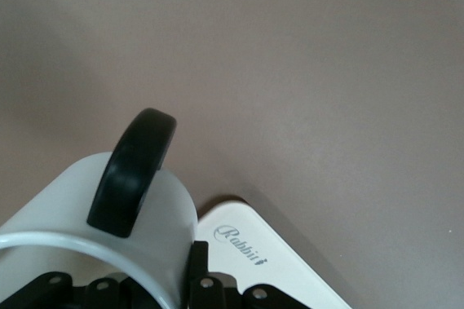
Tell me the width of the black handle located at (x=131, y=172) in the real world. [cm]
Around 1.6 cm, I'd say.
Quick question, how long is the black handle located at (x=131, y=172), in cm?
Best guess, 4.9 cm.
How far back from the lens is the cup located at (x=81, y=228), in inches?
The camera is 4.1 in from the cup located at (x=81, y=228).
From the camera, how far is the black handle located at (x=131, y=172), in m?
Depth: 0.105 m.
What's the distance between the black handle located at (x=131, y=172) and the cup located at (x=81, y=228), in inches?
I'd say 1.0 in.
